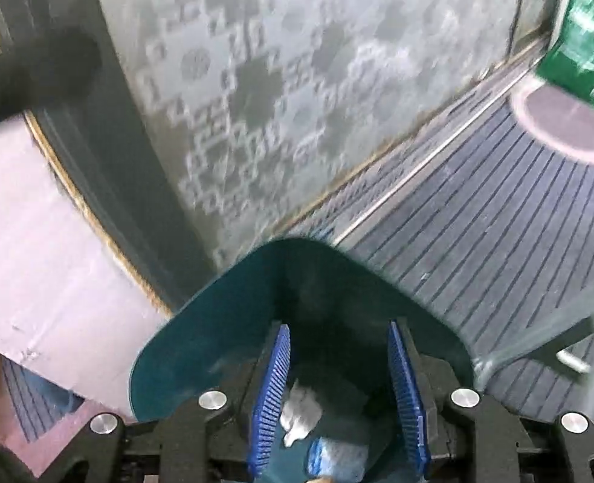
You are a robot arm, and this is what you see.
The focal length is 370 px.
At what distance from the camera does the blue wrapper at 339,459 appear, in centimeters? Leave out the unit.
42.9
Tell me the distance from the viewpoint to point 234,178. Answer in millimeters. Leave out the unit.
393
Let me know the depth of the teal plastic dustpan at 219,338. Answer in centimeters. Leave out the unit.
35.1
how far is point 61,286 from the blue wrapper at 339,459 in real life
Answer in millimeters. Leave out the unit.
390
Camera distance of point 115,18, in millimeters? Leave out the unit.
202
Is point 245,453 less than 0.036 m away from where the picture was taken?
no
